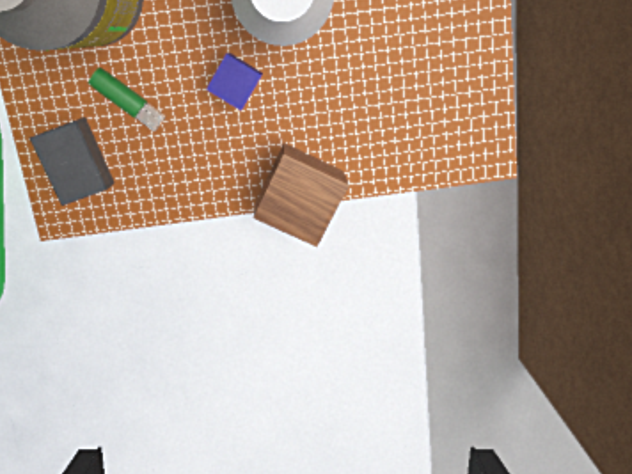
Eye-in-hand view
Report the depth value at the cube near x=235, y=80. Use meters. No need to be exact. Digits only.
0.41
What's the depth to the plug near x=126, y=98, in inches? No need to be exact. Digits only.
17
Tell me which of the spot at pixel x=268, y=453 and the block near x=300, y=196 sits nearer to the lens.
block near x=300, y=196
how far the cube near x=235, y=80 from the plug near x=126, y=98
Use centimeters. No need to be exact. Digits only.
7
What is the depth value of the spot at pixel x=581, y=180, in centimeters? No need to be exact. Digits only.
94
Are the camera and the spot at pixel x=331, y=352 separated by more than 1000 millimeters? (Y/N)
N
